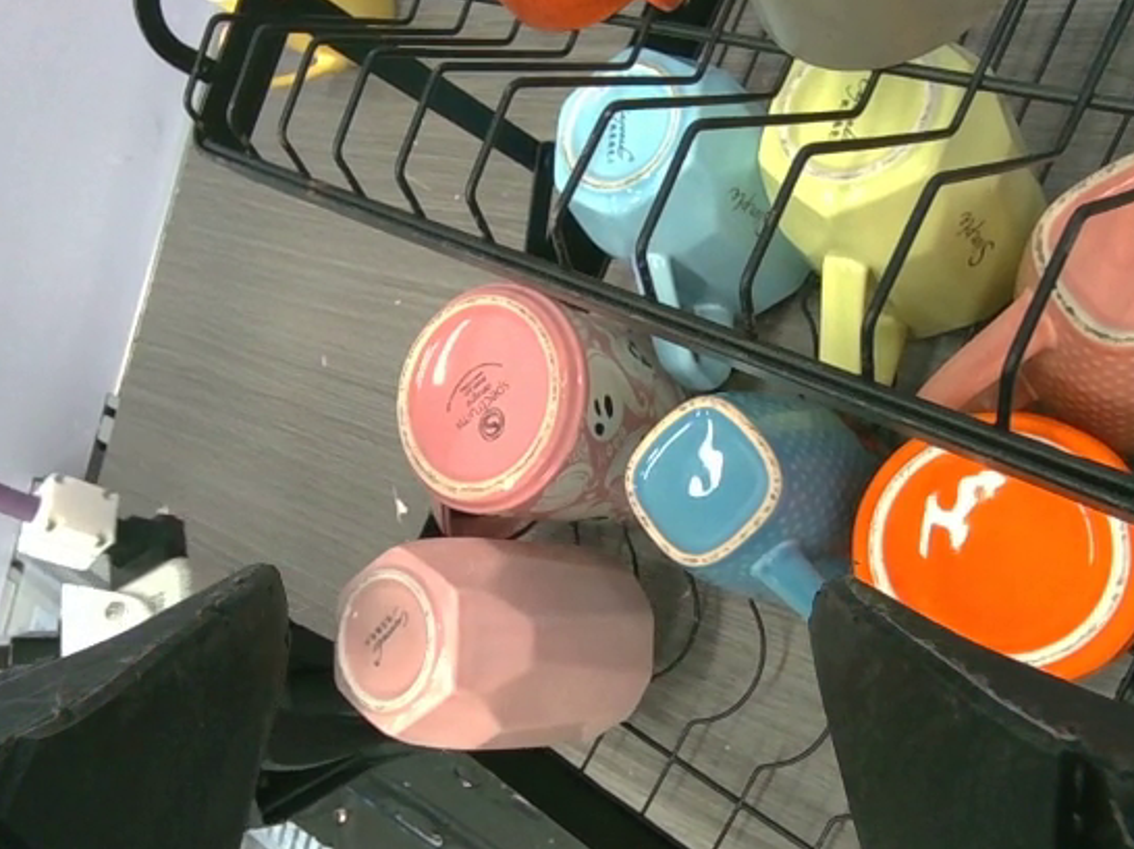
1. gripper aperture needed for the pink cup at (493, 630)? Answer in a sentence.
The pink cup at (493, 630) is approximately 0.076 meters in width.
2. Compute the depth of the pink cup at (493, 630) in camera coordinates. Answer in a sentence.
Relative to the camera, the pink cup at (493, 630) sits at a depth of 0.320 meters.
3. which is nearer, the yellow cup at (858, 185) or the blue cup at (713, 216)
Answer in a sentence.
Of the yellow cup at (858, 185) and the blue cup at (713, 216), the lower depth value goes to the yellow cup.
4. Not the pixel distance, the real one: how far is the blue cup at (713, 216) from the yellow cup at (858, 185)? Answer in a sentence.
In the real scene, the blue cup at (713, 216) and the yellow cup at (858, 185) are separated by 0.064 meters, point to point.
